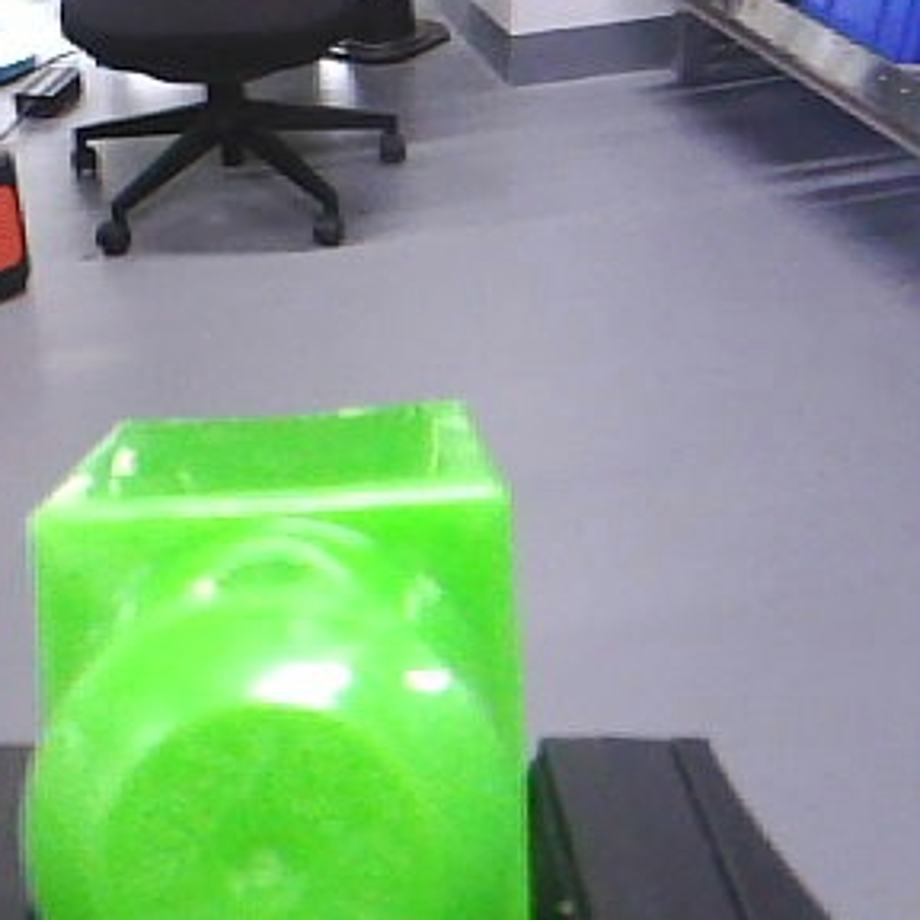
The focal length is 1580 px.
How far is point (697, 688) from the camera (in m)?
1.765
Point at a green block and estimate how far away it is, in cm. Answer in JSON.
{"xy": [266, 662], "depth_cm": 8.8}
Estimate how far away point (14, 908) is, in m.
0.096
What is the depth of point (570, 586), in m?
1.930
